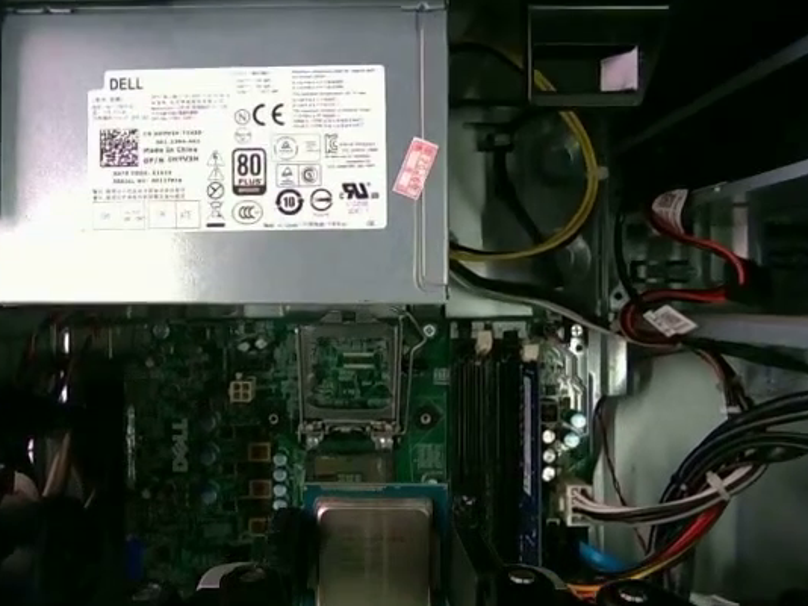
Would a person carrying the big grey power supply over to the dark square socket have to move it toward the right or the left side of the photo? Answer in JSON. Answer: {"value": "right"}
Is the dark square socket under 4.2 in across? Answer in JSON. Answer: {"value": true}
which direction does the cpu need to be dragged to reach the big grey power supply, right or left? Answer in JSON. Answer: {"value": "left"}
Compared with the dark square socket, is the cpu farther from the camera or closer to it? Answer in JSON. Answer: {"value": "closer"}
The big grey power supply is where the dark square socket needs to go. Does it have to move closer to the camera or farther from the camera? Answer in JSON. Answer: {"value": "closer"}
